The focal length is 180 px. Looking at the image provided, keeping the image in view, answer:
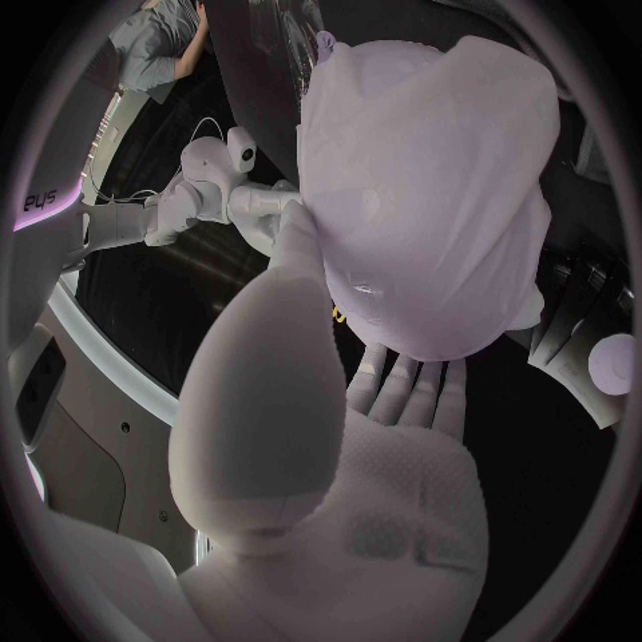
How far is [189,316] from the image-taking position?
104.2cm

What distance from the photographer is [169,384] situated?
1.151m

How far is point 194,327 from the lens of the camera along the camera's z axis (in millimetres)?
1077
